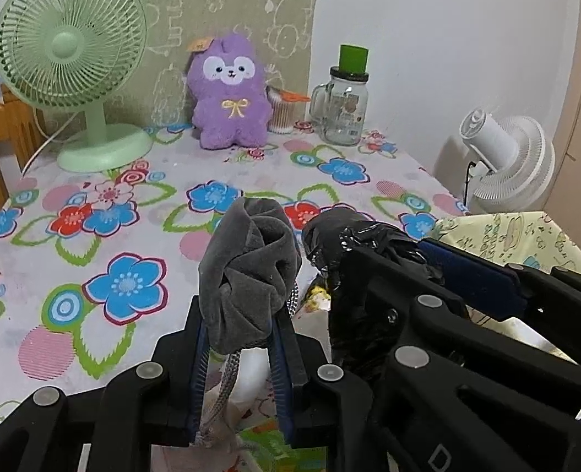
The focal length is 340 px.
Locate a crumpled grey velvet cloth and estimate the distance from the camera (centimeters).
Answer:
(251,270), 10.9 centimeters

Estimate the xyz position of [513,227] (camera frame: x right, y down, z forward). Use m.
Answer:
(0.239, -0.006, 0.304)

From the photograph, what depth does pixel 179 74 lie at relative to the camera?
0.57m

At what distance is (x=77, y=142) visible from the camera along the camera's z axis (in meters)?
0.48

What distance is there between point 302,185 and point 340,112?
195 millimetres

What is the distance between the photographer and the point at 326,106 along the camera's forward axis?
1.924 ft

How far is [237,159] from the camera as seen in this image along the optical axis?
52.4 centimetres

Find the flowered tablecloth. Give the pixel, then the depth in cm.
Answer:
[122,231], 35.6 cm

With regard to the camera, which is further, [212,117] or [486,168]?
[486,168]

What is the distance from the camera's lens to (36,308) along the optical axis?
249mm

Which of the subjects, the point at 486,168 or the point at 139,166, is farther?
the point at 486,168

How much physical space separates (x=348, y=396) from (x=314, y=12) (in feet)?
2.29

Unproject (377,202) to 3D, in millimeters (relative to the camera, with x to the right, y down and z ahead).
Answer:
(125, -46, 471)

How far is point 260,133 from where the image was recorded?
1.830ft

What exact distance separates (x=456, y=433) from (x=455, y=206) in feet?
1.70

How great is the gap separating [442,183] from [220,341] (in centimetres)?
101.8

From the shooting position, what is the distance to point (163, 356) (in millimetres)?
84

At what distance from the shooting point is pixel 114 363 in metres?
0.23

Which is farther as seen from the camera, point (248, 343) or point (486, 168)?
point (486, 168)
